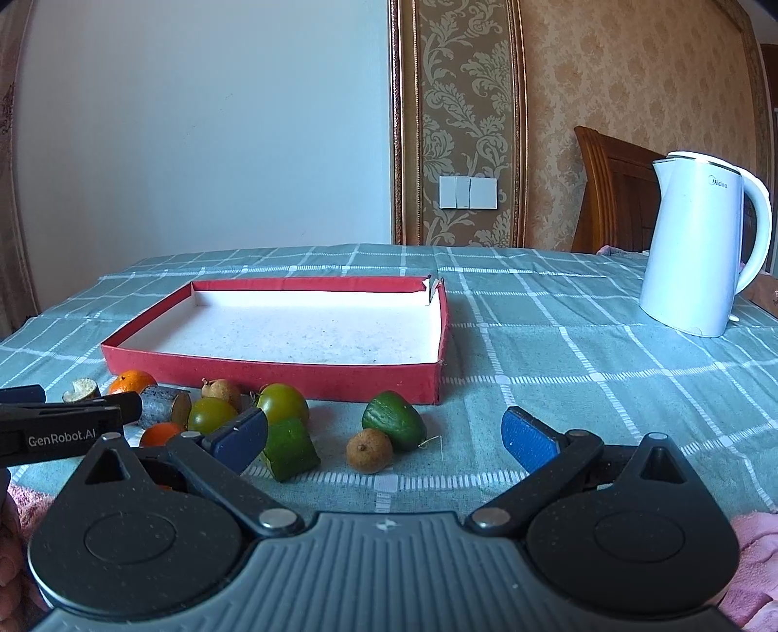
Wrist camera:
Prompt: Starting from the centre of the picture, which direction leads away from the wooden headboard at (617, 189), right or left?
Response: Left.

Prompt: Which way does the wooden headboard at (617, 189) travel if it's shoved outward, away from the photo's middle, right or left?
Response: Right.

